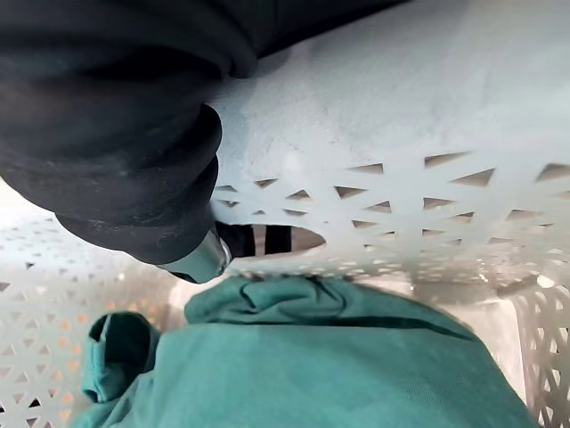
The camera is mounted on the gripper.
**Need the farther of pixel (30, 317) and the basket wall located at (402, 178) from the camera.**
Pixel (30, 317).

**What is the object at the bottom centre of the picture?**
It is a piece of cloth, possibly a garment.

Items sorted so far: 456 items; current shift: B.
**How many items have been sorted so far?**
A total of 456 items have been sorted so far.

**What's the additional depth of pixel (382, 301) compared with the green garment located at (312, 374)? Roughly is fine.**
About 35 mm.

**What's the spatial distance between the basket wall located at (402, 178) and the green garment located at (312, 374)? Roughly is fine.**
About 98 mm.

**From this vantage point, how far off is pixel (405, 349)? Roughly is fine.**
About 126 mm.

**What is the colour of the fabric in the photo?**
Teal green

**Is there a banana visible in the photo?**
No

